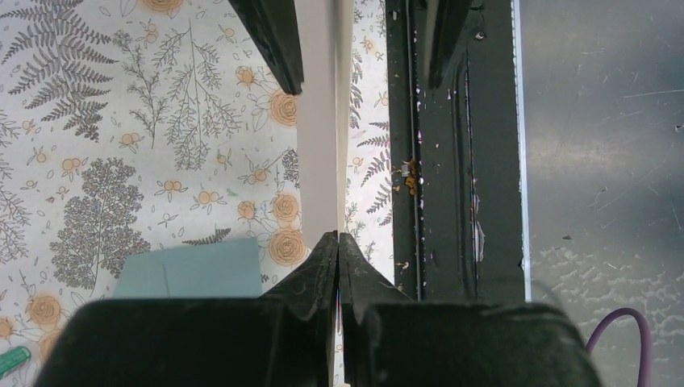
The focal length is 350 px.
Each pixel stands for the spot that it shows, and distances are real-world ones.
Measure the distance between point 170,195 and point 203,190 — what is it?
0.033 metres

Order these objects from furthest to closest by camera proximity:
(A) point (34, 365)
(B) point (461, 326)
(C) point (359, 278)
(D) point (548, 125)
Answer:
(D) point (548, 125)
(A) point (34, 365)
(C) point (359, 278)
(B) point (461, 326)

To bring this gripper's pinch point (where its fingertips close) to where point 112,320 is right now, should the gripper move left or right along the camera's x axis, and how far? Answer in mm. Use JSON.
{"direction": "left", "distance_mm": 20}

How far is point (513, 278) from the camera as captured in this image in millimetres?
395

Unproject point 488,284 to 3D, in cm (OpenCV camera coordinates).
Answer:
(16.4, 9.8, 39.0)

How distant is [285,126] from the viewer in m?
0.365

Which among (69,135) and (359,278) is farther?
(69,135)

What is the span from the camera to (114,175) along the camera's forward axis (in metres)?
0.341

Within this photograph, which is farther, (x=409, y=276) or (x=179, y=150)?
(x=409, y=276)

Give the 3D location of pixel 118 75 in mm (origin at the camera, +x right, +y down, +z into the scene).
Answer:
(-224, -122, 343)

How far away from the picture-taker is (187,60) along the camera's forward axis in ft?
1.155

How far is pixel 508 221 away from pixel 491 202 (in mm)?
30

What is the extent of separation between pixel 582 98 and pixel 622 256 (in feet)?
0.646

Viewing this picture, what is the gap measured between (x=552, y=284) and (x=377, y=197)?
231mm

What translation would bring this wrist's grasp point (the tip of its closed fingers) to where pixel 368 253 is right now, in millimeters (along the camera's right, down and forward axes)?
(29, 42, 226)

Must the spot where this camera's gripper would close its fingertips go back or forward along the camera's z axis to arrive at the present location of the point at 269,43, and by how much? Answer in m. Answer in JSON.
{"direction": "back", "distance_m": 0.046}

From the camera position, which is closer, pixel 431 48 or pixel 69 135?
pixel 431 48

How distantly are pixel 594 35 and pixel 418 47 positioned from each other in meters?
0.224

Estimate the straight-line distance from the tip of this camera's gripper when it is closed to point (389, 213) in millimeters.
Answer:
237

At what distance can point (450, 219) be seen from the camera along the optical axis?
388 millimetres

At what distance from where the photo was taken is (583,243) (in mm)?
408

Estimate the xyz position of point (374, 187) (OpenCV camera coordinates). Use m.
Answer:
(0.034, -0.011, 0.377)

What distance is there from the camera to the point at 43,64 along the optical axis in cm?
33.3

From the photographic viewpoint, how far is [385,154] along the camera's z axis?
0.379 meters

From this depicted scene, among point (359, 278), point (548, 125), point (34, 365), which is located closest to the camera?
point (359, 278)

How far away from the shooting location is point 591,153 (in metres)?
0.412

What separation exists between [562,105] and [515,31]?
0.104 meters
